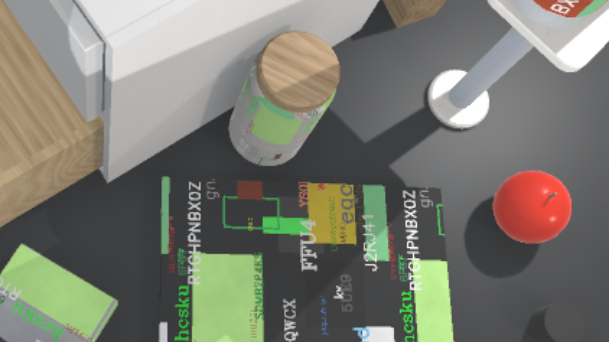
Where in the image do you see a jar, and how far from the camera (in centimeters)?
[283, 97], 58.8 centimeters

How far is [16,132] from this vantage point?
65.3cm

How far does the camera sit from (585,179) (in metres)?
0.777

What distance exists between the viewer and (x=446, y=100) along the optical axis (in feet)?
2.497

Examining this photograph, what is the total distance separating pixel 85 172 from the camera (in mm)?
651
